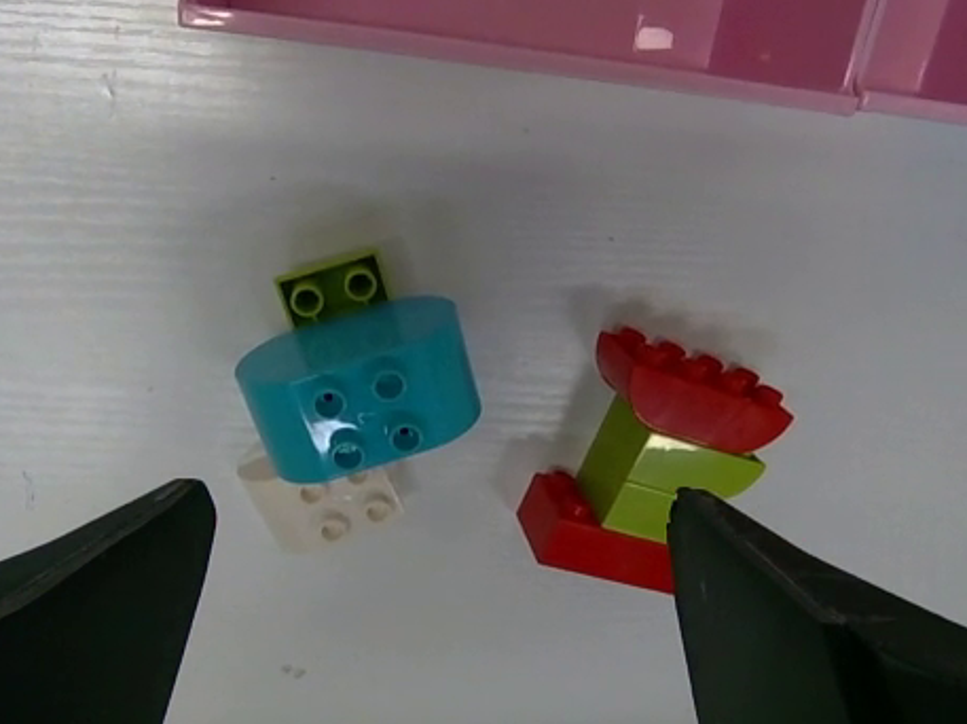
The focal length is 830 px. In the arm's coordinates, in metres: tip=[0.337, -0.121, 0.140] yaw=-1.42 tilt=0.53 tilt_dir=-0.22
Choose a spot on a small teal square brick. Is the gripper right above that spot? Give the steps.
Small teal square brick: pixel (367, 390)
Going straight down, the gripper lands at: (385, 369)
Error right in the image ≈ -0.005 m
Error up in the image ≈ -0.005 m
Image right, in the arm's axes = (cos(yaw), sin(yaw)) = (cos(-1.42), sin(-1.42)) = (0.150, -0.989)
Image up, in the arm's axes = (-sin(yaw), cos(yaw)) = (0.989, 0.150)
Move = error right × image right + error up × image up = -0.005 × (0.150, -0.989) + (-0.005) × (0.989, 0.150) = (-0.006, 0.004) m
Target = tip + move = (0.337, -0.121) + (-0.006, 0.004) = (0.331, -0.117) m
Distance to move = √((-0.006)² + 0.004²) = 0.007 m
Lined up (within 0.02 m)? 0.007 < 0.02, so yes
